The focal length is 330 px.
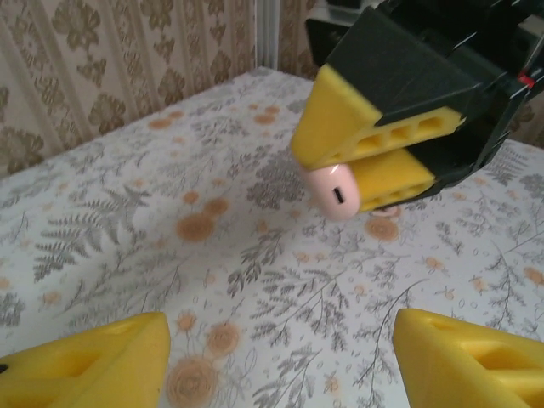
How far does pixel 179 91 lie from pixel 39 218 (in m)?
0.370

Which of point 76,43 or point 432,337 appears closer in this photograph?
point 432,337

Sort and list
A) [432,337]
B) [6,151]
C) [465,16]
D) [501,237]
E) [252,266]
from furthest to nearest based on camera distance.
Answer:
1. [6,151]
2. [501,237]
3. [252,266]
4. [465,16]
5. [432,337]

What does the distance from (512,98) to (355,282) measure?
0.792 ft

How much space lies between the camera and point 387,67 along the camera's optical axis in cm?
12.1

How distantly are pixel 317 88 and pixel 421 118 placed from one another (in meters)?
0.041

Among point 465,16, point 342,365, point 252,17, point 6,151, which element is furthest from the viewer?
point 252,17

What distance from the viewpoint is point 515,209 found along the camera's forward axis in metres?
0.428

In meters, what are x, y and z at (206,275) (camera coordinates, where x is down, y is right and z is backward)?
(0.072, -0.070, -0.337)

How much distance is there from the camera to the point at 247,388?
25.7 centimetres

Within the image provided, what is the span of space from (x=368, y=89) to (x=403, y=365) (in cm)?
9.1

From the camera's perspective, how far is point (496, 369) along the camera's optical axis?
0.231 ft

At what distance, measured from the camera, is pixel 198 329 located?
0.960ft

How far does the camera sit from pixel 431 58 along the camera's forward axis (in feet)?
0.383

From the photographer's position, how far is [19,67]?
0.421 metres

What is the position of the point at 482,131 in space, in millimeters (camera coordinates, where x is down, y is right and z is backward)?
(-34, 95, -151)

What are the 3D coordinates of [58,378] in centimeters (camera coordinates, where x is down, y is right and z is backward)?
(3.2, -4.0, -6.0)

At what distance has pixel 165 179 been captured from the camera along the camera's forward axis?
45.3 centimetres

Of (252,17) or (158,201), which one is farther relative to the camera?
(252,17)

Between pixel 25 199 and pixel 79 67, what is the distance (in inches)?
8.15

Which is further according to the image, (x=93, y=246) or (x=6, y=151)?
(x=6, y=151)

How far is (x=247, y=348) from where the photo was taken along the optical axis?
0.281 m

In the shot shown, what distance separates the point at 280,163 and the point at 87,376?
44.2 centimetres
